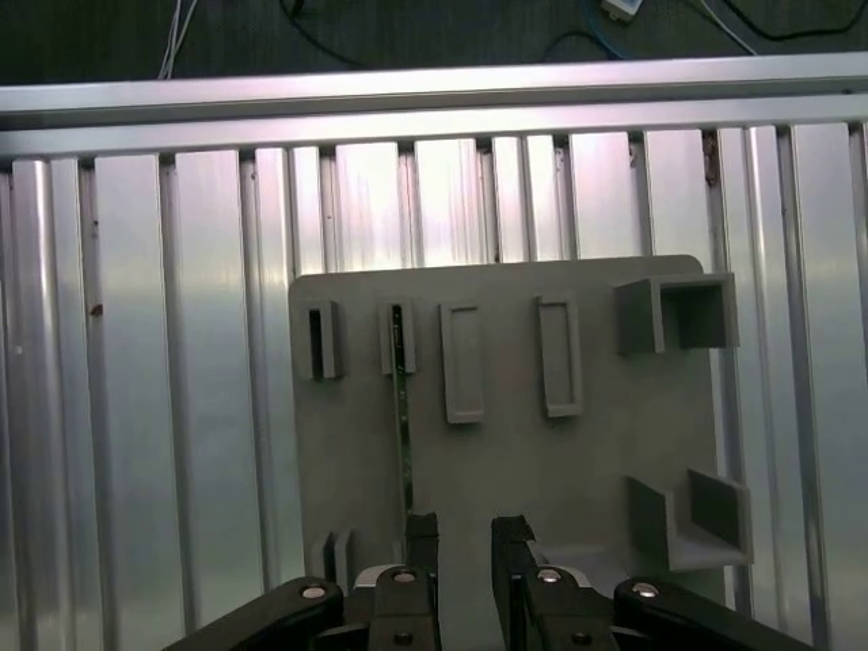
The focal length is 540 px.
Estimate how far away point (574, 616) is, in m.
0.098
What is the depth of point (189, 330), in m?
0.265
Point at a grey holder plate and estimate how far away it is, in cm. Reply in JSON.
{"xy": [559, 400], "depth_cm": 25.4}
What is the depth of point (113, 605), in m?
0.259
